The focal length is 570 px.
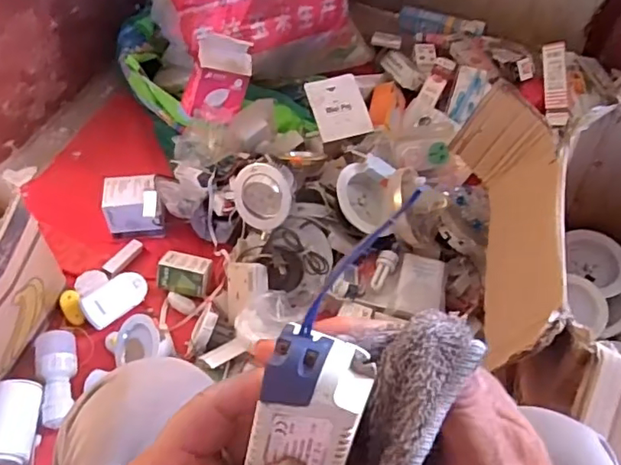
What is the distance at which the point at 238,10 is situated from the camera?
3.653 feet

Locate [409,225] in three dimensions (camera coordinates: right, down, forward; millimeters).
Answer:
(163, -12, 940)

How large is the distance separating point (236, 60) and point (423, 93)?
433 millimetres

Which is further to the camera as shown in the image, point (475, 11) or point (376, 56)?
point (475, 11)

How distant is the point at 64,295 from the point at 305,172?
1.515 ft

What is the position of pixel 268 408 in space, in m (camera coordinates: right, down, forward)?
(-0.015, 0.064, 0.207)

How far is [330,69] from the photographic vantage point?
4.455 feet

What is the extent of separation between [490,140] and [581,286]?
0.983 ft

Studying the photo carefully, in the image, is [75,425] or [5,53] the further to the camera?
[5,53]

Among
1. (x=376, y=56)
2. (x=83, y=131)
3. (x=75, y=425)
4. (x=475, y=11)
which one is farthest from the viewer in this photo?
(x=475, y=11)

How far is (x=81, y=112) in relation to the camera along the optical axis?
129.5 cm

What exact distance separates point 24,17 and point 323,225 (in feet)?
2.282

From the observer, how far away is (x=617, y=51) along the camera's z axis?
1417mm

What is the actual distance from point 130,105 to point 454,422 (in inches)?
50.20

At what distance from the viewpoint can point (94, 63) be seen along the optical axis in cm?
132.3

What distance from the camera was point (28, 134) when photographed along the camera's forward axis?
1176mm

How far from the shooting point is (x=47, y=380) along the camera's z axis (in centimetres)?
85.4

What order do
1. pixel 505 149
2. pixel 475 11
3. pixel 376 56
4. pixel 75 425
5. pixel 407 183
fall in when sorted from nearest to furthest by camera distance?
pixel 75 425
pixel 505 149
pixel 407 183
pixel 376 56
pixel 475 11

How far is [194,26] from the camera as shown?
1.140 meters

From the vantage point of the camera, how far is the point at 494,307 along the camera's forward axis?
2.572 feet

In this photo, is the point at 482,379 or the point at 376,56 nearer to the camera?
the point at 482,379

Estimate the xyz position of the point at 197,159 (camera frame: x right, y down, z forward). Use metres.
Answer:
(-0.204, -0.132, 1.030)
